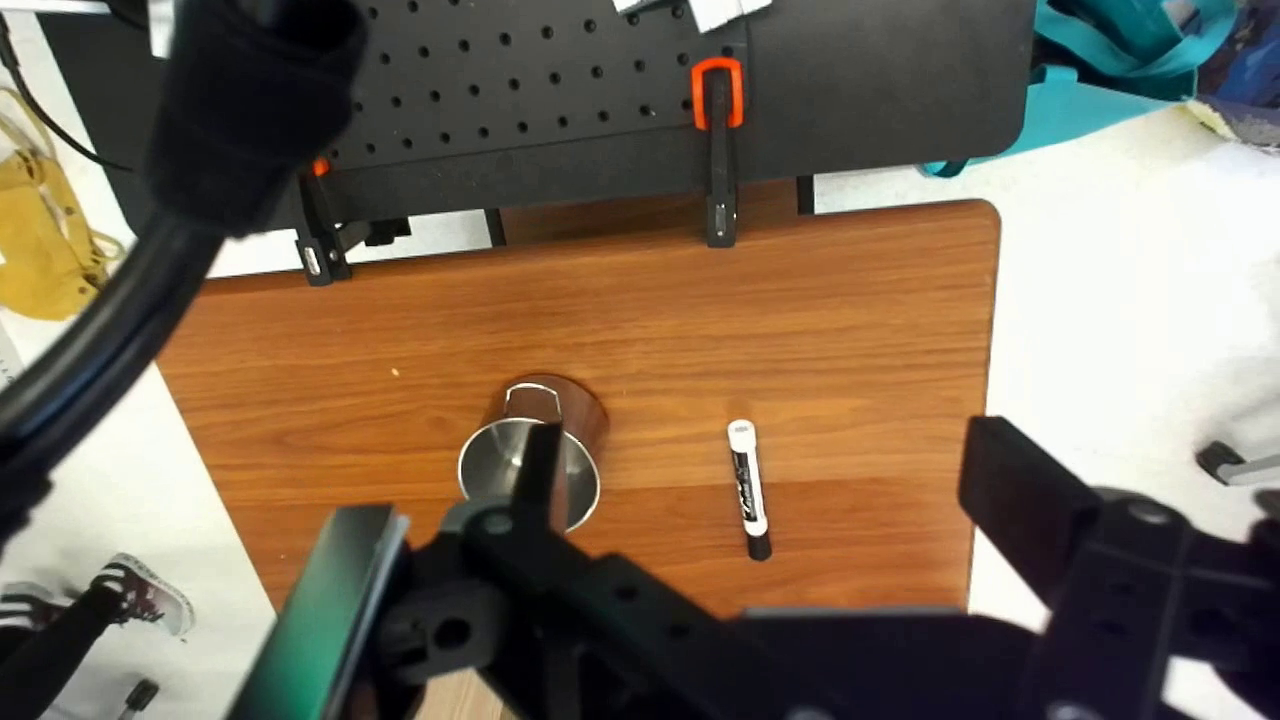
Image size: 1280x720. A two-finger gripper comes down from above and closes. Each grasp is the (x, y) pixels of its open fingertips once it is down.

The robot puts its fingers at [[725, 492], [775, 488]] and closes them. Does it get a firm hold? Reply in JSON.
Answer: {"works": true}

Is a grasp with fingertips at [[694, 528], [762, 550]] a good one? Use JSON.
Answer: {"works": false, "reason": "finger_hits_object"}

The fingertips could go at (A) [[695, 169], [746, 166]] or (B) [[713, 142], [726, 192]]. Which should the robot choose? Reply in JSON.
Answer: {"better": "A", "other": "too_narrow"}

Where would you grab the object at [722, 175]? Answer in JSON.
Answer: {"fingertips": [[691, 161], [752, 160]]}

